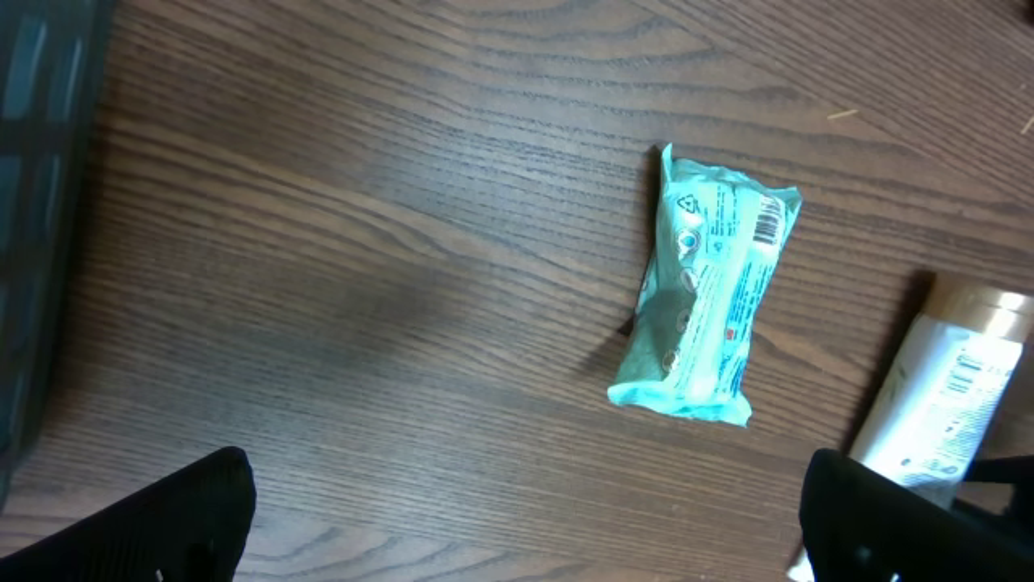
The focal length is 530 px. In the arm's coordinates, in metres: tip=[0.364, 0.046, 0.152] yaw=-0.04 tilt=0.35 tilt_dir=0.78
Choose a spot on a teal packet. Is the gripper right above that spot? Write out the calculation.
Teal packet: at (727, 217)
Where the gripper would land: (435, 297)
Gap right in the picture ≈ 0.132 m
Gap up in the picture ≈ 0.038 m
Picture right, in the arm's axes = (cos(yaw), sin(yaw)) = (cos(-0.04), sin(-0.04)) = (0.999, -0.040)
Picture up, in the arm's axes = (-sin(yaw), cos(yaw)) = (0.040, 0.999)
Move = gap right · picture right + gap up · picture up = 0.132 · (0.999, -0.040) + 0.038 · (0.040, 0.999) = (0.133, 0.033) m
Target = tip + move = (0.364, 0.046) + (0.133, 0.033) = (0.497, 0.079) m
Length of the move = √(0.133² + 0.033²) = 0.137 m
Lined up (within 0.02 m)? 0.137 ≥ 0.02, so no
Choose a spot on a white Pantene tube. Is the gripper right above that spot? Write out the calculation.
White Pantene tube: at (924, 427)
Where the gripper would land: (435, 297)
Gap right in the picture ≈ 0.277 m
Gap up in the picture ≈ -0.084 m
Picture right, in the arm's axes = (cos(yaw), sin(yaw)) = (cos(-0.04), sin(-0.04)) = (0.999, -0.040)
Picture up, in the arm's axes = (-sin(yaw), cos(yaw)) = (0.040, 0.999)
Move = gap right · picture right + gap up · picture up = 0.277 · (0.999, -0.040) + (-0.084) · (0.040, 0.999) = (0.273, -0.095) m
Target = tip + move = (0.364, 0.046) + (0.273, -0.095) = (0.637, -0.049) m
Length of the move = √(0.273² + (-0.095)²) = 0.289 m
Lined up (within 0.02 m)? 0.289 ≥ 0.02, so no
